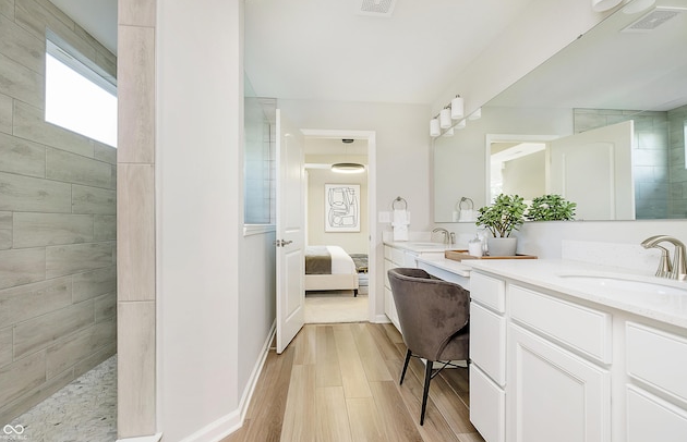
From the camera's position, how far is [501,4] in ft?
6.10

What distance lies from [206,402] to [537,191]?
7.29 ft

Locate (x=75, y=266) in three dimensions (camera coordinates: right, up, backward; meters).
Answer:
(-1.66, -0.28, -1.82)

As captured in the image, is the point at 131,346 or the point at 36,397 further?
the point at 36,397

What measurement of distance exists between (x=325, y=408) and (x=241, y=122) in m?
1.72

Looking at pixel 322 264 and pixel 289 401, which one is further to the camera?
pixel 322 264

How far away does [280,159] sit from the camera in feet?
8.06

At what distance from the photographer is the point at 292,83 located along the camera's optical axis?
2.89m

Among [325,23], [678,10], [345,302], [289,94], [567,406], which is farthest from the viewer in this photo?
[345,302]

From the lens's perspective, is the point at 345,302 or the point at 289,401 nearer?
the point at 289,401

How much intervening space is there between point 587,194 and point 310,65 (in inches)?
88.3

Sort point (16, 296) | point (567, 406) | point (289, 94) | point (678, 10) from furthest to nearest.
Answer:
1. point (289, 94)
2. point (16, 296)
3. point (678, 10)
4. point (567, 406)

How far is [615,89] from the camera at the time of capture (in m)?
1.39

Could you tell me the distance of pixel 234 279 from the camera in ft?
5.06

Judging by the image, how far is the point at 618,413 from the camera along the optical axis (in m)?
0.79

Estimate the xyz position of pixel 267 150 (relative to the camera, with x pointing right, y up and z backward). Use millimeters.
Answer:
(-856, 791, -3297)

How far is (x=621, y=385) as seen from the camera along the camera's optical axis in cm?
79

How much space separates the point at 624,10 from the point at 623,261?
1.12 metres

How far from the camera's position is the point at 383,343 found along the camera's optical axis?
2.66 metres

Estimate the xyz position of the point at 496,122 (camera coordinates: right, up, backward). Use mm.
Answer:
(1146, 740, -2207)

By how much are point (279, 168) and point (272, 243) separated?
0.80 m

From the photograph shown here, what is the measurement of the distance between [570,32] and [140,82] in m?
2.15

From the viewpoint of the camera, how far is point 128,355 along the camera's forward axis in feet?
4.11
